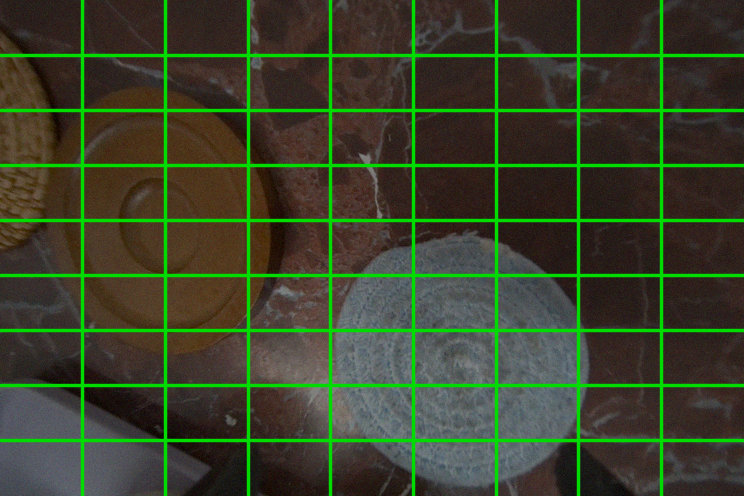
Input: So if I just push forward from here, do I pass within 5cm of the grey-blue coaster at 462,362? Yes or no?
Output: yes
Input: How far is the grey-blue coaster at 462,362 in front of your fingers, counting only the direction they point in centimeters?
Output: roughly 4.9cm
